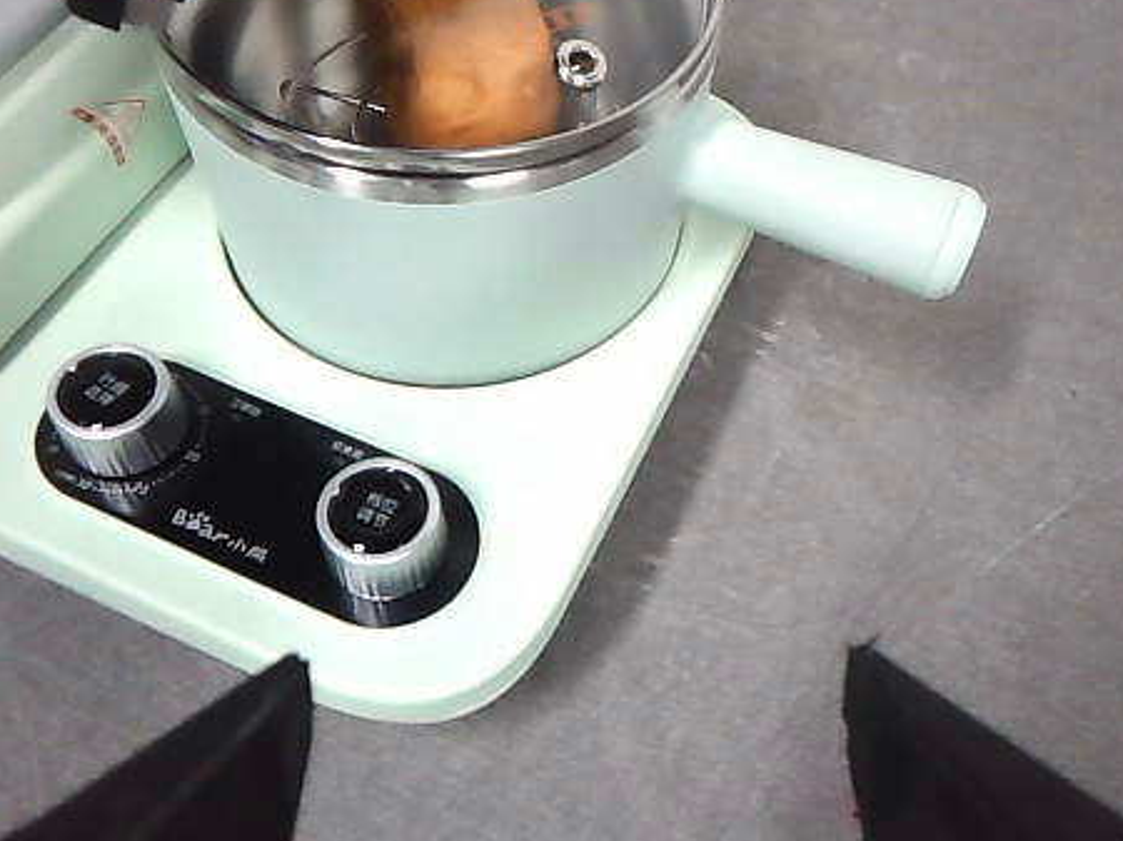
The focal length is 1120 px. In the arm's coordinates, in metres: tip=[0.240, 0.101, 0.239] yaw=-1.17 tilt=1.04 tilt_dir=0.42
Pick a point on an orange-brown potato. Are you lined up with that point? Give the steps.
Orange-brown potato: pixel (457, 48)
Spot straight below the gripper: below the picture
Offset right in the picture ≈ -0.036 m
Offset up in the picture ≈ 0.216 m
Picture right, in the arm's axes = (cos(yaw), sin(yaw)) = (cos(-1.17), sin(-1.17)) = (0.390, -0.921)
Picture up, in the arm's axes = (-sin(yaw), cos(yaw)) = (0.921, 0.390)
Move = offset right × picture right + offset up × picture up = -0.036 × (0.390, -0.921) + 0.216 × (0.921, 0.390) = (0.185, 0.117) m
New position = tip + move = (0.240, 0.101) + (0.185, 0.117) = (0.425, 0.218) m
Distance to move = √(0.185² + 0.117²) = 0.219 m
Lined up (within 0.02 m)? 0.219 ≥ 0.02, so no
